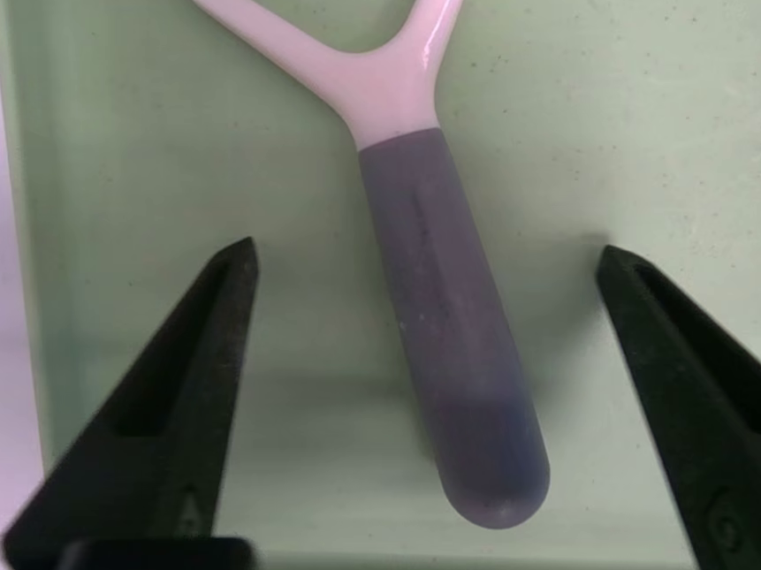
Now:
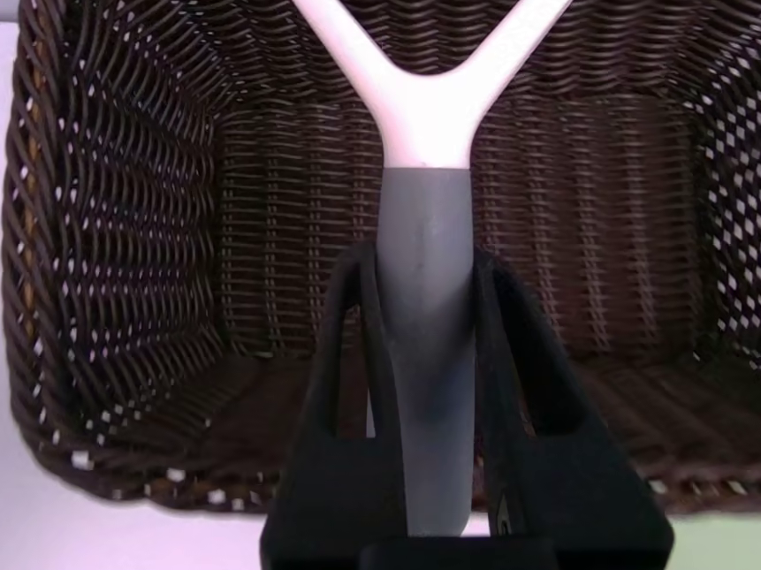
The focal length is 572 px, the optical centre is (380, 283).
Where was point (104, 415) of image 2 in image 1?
out of view
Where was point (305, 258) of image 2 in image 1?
out of view
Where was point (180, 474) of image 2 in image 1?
out of view
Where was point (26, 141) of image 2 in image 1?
out of view
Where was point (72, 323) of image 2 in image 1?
out of view
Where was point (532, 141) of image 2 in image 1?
out of view
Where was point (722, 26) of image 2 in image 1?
out of view
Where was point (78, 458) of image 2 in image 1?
out of view
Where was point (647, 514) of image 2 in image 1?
on the gripper
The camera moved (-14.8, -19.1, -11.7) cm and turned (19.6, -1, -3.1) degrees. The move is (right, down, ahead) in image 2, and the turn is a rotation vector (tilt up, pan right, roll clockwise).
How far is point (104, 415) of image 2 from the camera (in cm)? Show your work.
Same point in image 1: out of view, so can't triangulate
Estimated depth ≈ 19.0 cm
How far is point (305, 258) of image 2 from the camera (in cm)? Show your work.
Same point in image 1: out of view, so can't triangulate
Estimated depth ≈ 26.8 cm
